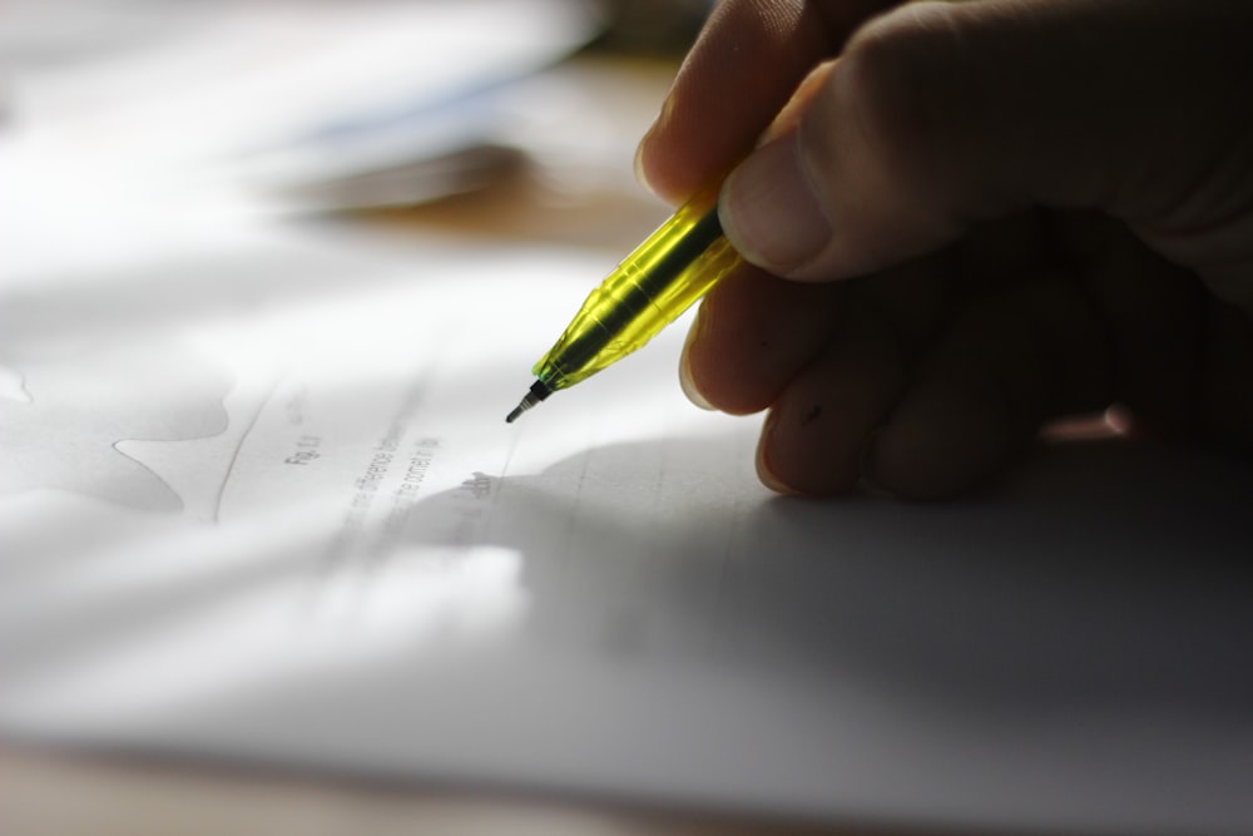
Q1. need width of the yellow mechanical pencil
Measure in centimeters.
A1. 1.0cm

